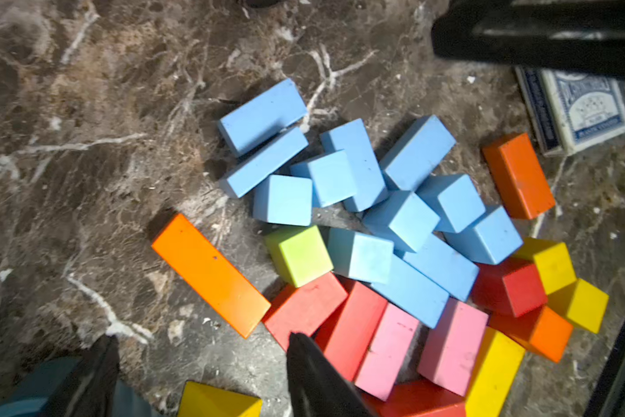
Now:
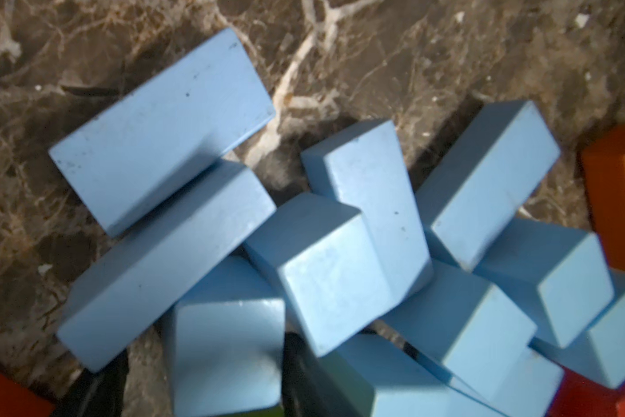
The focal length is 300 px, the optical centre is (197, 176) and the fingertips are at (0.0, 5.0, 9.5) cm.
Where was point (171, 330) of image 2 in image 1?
[265, 188]
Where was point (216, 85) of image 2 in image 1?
[282, 99]
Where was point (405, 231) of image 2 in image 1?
[370, 170]
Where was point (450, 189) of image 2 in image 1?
[394, 154]
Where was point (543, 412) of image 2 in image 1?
[468, 293]
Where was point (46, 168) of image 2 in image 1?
[211, 130]
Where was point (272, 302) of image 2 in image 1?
[306, 179]
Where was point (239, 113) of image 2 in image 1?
[292, 110]
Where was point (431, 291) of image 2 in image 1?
[387, 202]
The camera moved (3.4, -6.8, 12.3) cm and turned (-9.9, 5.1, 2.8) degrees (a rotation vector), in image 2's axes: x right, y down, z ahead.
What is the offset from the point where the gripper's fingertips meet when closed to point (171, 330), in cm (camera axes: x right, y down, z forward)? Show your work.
Match in image 1: (265, 188)
Lens distortion: small
Without the rotation = (265, 188) rotated by (9.9, -5.1, -2.8) degrees = (237, 133)
Parallax in y = 133 - 330 = -197 px
Pixels from centre = 133 - 176 = -43 px
Depth = (focal length × move down - pixels from centre × move ahead) / parallax = (300 × (-6.8) - (-43) × 12.3) / (-197) = (-2040 - (-528.9)) / (-197) = -1511.1 / (-197) = 7.7 cm
Right of the camera ≈ -0.7 cm
Down from the camera ≈ 3.7 cm
Offset = (right, down, depth) - fingertips = (-0.7, 3.7, 7.7) - (0.0, 5.0, 9.5) = (-0.7, -1.3, -1.8) cm
Between the fingers? no
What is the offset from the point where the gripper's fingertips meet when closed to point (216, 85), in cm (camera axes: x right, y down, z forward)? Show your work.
Match in image 1: (282, 99)
Lens distortion: small, but non-square pixels can throw off triangulation
Estimated depth ≈ 8.6 cm
Right of the camera = (x - centre x) × depth / focal length = (216 - 197) × 8.6 / 300 = 0.5 cm
Down from the camera = (y - centre y) × depth / focal length = (85 - 176) × 8.6 / 300 = -2.6 cm
Offset = (right, down, depth) - fingertips = (0.5, -2.6, 8.6) - (0.0, 5.0, 9.5) = (0.5, -7.6, -0.9) cm
Between the fingers? no
